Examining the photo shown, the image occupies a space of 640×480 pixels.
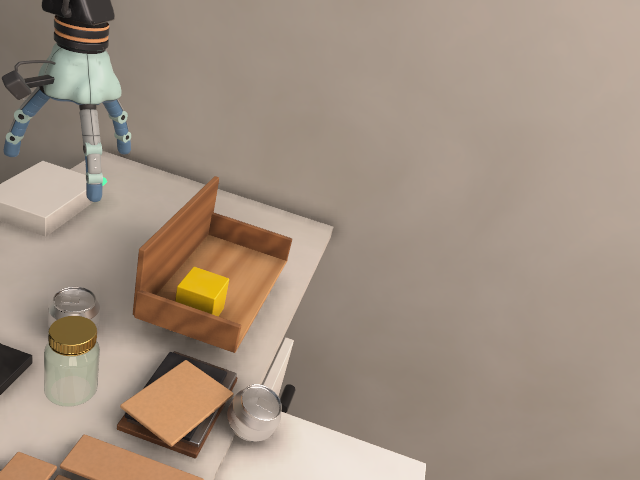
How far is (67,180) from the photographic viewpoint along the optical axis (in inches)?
46.50

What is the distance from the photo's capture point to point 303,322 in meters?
1.51

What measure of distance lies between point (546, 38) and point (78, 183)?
3.019ft

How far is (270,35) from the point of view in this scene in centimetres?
120.5

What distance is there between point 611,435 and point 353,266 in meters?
0.75

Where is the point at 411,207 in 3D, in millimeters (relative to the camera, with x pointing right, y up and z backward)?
(197, 70, -1304)

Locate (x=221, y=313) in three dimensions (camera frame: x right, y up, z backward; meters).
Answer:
(-0.154, -0.115, -0.945)

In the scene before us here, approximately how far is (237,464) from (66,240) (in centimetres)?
54.3

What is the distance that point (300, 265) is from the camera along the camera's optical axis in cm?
119.4

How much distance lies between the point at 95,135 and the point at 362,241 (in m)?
0.76

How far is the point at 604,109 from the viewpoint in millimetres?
1125

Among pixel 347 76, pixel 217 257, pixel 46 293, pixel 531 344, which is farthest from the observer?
pixel 531 344

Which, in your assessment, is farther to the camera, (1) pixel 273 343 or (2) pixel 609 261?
(2) pixel 609 261

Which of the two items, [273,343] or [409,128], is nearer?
[273,343]

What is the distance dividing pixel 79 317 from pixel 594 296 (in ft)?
3.41

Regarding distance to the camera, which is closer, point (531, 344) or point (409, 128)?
point (409, 128)

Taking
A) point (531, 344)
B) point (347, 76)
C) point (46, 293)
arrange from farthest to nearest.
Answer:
point (531, 344)
point (347, 76)
point (46, 293)

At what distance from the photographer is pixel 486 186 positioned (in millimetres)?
1245

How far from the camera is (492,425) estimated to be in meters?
1.52

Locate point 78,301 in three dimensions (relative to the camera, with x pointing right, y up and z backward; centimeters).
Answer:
(-34.9, -8.9, -87.5)

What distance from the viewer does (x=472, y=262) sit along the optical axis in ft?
4.37

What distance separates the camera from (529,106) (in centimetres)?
115.4

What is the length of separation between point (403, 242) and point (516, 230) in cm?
24.1
